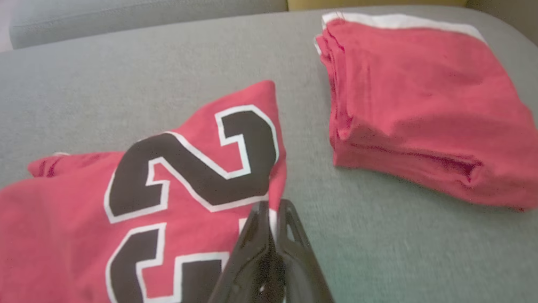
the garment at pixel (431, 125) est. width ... 14.3 centimetres
